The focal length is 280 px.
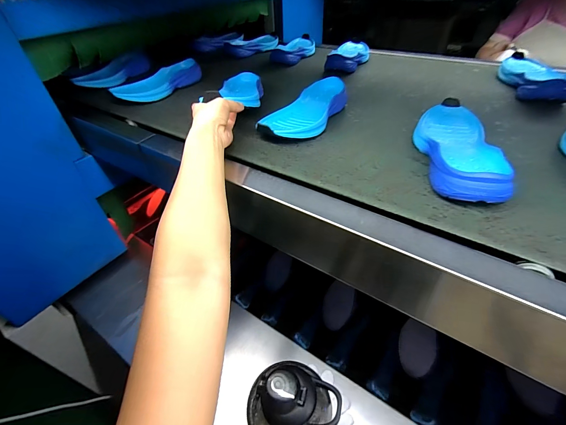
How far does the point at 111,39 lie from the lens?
0.676 m

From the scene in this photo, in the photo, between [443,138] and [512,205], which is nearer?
[512,205]

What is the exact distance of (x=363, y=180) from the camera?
14.64 inches

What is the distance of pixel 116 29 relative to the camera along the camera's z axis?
68.6cm

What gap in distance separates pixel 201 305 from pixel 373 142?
0.362 metres

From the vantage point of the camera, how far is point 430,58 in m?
0.821

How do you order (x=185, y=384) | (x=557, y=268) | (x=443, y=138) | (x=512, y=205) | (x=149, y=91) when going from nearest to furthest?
(x=185, y=384)
(x=557, y=268)
(x=512, y=205)
(x=443, y=138)
(x=149, y=91)

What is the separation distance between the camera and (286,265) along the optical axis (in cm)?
78.4

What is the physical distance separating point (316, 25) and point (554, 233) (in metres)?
1.265

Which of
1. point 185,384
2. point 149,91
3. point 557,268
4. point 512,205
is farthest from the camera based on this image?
point 149,91

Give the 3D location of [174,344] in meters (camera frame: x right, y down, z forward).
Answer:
(-0.077, 0.094, 0.196)

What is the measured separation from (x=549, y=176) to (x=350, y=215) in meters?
0.290

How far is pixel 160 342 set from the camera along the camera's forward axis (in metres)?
0.200

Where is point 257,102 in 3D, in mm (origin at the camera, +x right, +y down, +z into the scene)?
(-48, -204, 514)

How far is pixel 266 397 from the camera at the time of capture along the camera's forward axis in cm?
36.0

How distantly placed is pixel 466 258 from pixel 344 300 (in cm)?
46.2

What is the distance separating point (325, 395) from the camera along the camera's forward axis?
0.429m

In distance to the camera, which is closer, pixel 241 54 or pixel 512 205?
pixel 512 205

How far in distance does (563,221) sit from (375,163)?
0.215 metres

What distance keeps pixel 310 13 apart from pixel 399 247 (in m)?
1.217

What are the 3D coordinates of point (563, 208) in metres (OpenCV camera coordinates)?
(0.325, -0.005, 0.319)

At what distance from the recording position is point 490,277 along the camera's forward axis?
0.247 metres

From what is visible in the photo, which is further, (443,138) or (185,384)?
(443,138)
